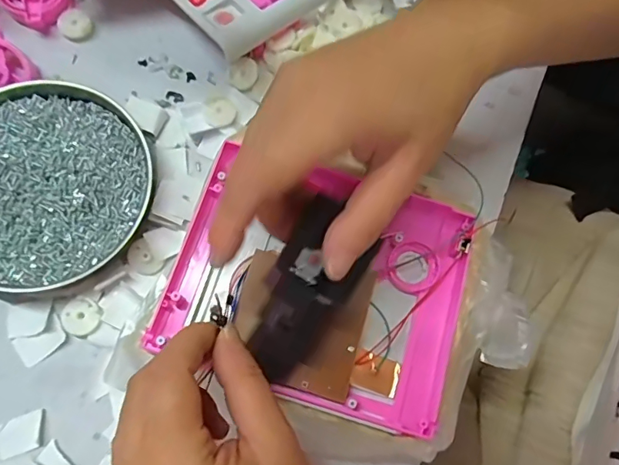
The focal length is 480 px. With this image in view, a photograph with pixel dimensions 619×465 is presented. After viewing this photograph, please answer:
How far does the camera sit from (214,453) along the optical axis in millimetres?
186

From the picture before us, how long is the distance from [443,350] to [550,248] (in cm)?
19.6

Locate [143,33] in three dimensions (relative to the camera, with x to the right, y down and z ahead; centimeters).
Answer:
(-12.4, -14.9, 36.2)

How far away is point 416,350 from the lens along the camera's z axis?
0.283 m

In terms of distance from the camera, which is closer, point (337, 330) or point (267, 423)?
point (267, 423)

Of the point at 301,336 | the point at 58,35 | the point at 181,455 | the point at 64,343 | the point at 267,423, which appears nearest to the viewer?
the point at 181,455

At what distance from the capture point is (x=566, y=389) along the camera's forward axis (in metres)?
0.340

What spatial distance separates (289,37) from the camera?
354 mm

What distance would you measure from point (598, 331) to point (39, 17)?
0.454 metres

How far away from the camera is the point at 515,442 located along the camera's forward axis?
1.209ft

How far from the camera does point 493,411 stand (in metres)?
0.388

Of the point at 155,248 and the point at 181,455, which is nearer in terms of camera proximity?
the point at 181,455

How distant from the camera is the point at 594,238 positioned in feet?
1.412

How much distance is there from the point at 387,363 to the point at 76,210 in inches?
8.47

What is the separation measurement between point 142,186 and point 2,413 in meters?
0.156

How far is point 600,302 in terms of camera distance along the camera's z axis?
13.94 inches

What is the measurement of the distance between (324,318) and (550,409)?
7.58 inches

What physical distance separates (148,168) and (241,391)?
168 millimetres

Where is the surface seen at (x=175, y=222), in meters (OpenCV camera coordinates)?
(-0.088, -0.006, 0.317)

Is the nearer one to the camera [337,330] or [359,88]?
[359,88]

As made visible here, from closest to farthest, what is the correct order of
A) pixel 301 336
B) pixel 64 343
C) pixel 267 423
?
pixel 267 423 < pixel 301 336 < pixel 64 343

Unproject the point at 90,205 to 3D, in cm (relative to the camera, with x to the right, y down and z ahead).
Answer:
(-14.0, -1.7, 30.9)

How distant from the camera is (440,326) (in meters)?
0.287
